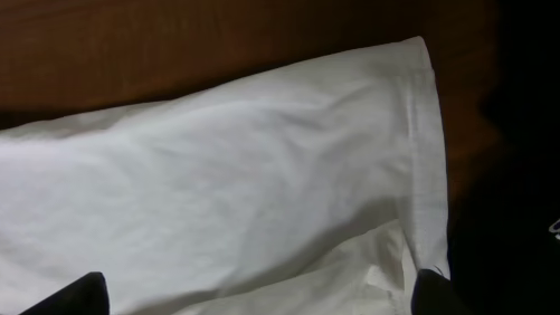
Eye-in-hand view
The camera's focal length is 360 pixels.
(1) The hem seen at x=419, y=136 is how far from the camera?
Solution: 22.9 cm
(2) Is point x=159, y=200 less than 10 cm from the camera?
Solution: No
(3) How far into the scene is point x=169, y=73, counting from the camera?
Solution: 25.2 cm
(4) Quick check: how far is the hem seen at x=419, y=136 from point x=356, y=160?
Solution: 4.1 cm
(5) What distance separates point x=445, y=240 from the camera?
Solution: 22.6 cm
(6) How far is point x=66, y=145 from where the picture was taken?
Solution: 26.2 cm
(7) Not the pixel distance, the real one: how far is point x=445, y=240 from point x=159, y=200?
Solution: 18.9 cm
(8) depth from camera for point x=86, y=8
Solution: 26.1 cm
